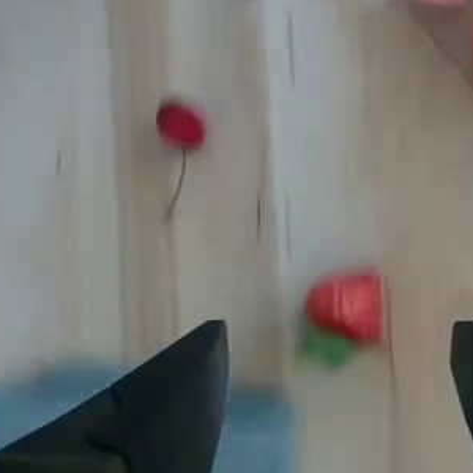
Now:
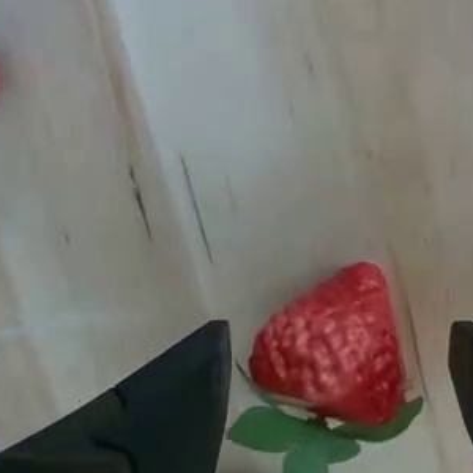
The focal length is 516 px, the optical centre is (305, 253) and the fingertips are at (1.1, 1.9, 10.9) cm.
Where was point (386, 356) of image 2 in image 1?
[374, 314]
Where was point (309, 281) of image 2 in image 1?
[337, 274]
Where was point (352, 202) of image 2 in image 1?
[367, 239]
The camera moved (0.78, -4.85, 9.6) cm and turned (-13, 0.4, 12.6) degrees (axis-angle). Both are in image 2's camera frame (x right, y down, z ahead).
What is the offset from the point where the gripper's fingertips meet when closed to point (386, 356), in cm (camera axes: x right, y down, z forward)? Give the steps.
In image 1: (374, 314)
Lens distortion: small
Without the rotation = (374, 314) rotated by (13, -0.4, -12.6) degrees = (369, 181)
Shift in y = 181 - 356 = -175 px
Pixels from centre = 181 - 253 = -72 px
Depth = (focal length * move down - pixels from centre * move ahead) / shift = (516 * (-4.85) - (-72) * 9.6) / (-175) = (-2502.6 - (-691.2)) / (-175) = -1811.4 / (-175) = 10.4 cm
Right of the camera = (x - centre x) * depth / focal length = (386 - 305) * 10.4 / 516 = 1.6 cm
Down from the camera = (y - centre y) * depth / focal length = (356 - 253) * 10.4 / 516 = 2.1 cm
From the fingertips = (right, down, depth) - fingertips = (1.6, 2.1, 10.4) - (1.1, 1.9, 10.9) = (0.5, 0.2, -0.5) cm
Is that point where the fingertips would close? yes
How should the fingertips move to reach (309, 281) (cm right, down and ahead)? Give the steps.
In image 1: (337, 274)
Lens distortion: small
Without the rotation = (337, 274) rotated by (13, -0.4, -12.6) degrees = (325, 149)
Shift in y = 149 - 281 = -132 px
Pixels from centre = 149 - 253 = -104 px
Depth = (focal length * move down - pixels from centre * move ahead) / shift = (516 * (-4.85) - (-104) * 9.6) / (-132) = (-2502.6 - (-998.4)) / (-132) = -1504.2 / (-132) = 11.4 cm
Right of the camera = (x - centre x) * depth / focal length = (309 - 305) * 11.4 / 516 = 0.1 cm
Down from the camera = (y - centre y) * depth / focal length = (281 - 253) * 11.4 / 516 = 0.6 cm
From the fingertips = (right, down, depth) - fingertips = (0.1, 0.6, 11.4) - (1.1, 1.9, 10.9) = (-1.0, -1.3, 0.5) cm
Is that point where the fingertips would close? maybe
